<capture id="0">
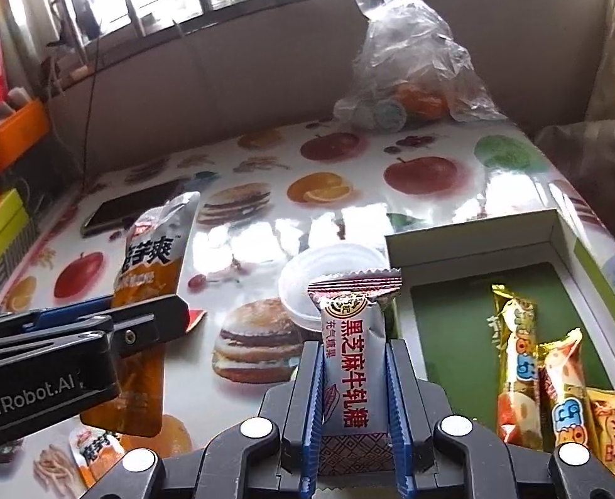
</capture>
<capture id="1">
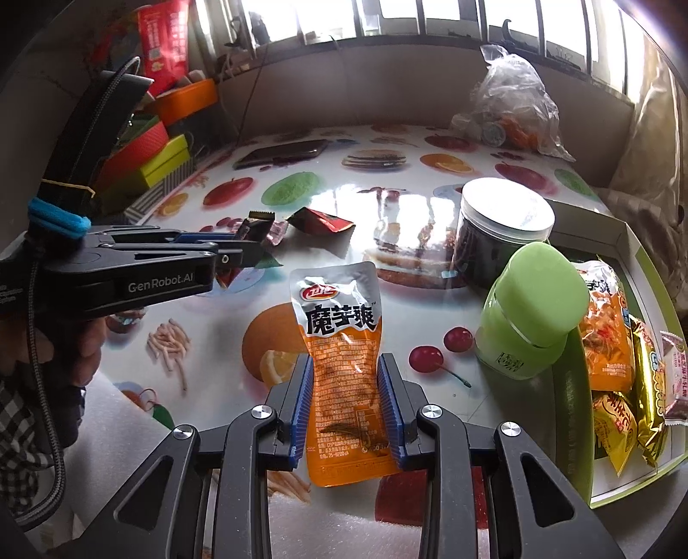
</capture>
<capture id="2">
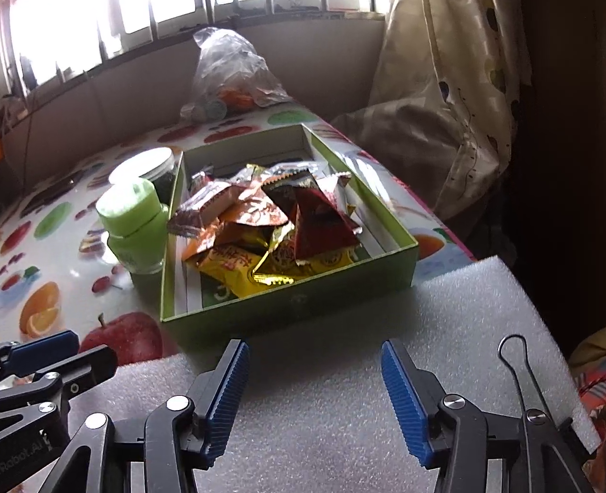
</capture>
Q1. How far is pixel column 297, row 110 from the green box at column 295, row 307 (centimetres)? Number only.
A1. 46

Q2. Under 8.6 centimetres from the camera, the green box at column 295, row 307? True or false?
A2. False.

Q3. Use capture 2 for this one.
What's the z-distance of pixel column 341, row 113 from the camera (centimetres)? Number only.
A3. 71

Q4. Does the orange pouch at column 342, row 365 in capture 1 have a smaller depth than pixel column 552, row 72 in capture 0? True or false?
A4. True.

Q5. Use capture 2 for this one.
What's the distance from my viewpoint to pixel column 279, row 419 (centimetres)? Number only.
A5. 12

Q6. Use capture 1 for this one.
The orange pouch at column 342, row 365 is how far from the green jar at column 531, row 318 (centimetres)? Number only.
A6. 9

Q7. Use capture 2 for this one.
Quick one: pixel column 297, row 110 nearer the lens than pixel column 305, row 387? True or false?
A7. False.

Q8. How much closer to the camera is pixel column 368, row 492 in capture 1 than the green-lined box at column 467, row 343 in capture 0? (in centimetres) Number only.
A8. 13

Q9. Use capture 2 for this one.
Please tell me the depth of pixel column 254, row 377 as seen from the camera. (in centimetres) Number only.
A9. 14

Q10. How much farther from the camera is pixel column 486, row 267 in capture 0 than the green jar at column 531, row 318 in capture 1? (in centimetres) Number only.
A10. 18

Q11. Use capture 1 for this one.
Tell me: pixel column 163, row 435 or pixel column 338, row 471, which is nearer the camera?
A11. pixel column 338, row 471

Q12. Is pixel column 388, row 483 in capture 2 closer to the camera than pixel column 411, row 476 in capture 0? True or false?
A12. False.

